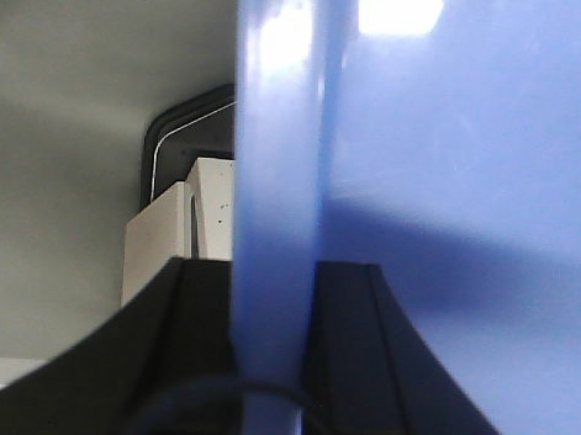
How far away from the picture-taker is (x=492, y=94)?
0.140 m

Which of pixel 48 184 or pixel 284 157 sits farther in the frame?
pixel 48 184

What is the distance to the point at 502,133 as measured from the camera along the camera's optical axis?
145 millimetres

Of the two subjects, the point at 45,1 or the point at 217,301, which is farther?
the point at 45,1

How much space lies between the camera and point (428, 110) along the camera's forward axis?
0.457 feet

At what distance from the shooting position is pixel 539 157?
0.486 feet

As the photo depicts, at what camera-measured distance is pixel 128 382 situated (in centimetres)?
7.6

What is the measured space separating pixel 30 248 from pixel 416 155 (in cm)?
107.6

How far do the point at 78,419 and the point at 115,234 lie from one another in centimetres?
109.3

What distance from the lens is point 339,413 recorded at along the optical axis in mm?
77

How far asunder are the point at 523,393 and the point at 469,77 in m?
0.088

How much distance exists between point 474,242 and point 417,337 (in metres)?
0.067

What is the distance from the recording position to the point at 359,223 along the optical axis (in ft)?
0.475

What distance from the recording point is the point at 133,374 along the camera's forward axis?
7.8 cm

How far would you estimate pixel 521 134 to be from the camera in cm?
14.5

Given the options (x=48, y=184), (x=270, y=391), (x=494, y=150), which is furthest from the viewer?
(x=48, y=184)

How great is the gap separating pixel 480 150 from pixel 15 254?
43.11 inches

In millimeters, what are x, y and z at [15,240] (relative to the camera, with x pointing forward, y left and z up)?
(1080, 495, -42)

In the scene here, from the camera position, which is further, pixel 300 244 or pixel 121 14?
pixel 121 14

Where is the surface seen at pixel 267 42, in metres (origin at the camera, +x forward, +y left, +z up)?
(0.086, 0.003, 0.025)

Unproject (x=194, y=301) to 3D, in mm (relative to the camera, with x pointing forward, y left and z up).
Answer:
(102, 16, -14)

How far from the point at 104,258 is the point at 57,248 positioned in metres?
0.086

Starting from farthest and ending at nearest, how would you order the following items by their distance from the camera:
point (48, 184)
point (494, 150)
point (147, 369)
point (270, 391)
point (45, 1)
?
point (48, 184) → point (45, 1) → point (494, 150) → point (270, 391) → point (147, 369)
